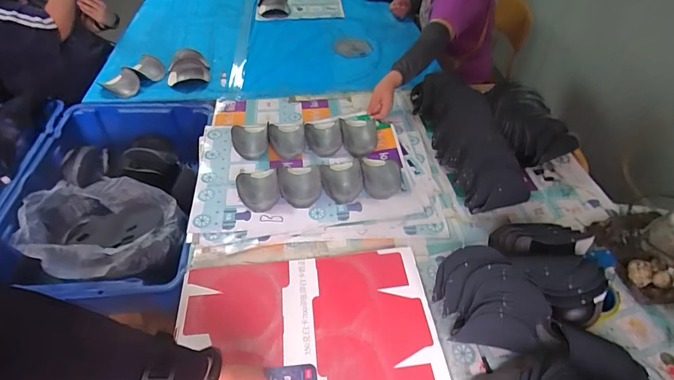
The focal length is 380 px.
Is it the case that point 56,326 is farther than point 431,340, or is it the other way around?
point 431,340

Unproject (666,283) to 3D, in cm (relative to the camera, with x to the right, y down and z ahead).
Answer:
(65.3, 18.5, 74.8)

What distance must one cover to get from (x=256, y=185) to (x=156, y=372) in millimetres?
548

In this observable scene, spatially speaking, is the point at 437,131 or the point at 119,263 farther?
the point at 437,131

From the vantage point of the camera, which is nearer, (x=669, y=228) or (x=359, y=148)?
(x=669, y=228)

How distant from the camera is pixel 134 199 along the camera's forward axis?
0.974m

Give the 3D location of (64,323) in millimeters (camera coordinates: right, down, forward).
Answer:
(-278, 136, 385)

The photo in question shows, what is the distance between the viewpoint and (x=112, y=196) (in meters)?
0.969

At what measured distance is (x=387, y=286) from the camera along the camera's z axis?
2.470 ft

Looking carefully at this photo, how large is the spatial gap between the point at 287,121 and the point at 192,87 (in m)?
0.368

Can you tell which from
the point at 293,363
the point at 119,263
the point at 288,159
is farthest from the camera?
the point at 288,159

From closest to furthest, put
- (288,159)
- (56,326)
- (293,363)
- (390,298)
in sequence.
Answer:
(56,326) → (293,363) → (390,298) → (288,159)

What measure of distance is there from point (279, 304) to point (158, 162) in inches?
26.81

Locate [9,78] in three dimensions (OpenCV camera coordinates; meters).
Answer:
(-1.291, -0.439, 1.485)

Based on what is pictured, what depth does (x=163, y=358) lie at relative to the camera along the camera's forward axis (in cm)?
44.5

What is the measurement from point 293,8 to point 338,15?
0.231 m

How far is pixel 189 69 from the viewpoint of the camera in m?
1.345

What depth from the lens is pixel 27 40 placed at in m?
1.443

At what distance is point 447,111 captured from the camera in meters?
1.137

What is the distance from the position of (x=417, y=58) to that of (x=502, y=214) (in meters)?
0.573

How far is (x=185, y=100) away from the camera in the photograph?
1257 millimetres

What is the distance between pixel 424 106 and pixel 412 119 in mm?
57

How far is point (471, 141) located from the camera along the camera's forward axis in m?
0.956
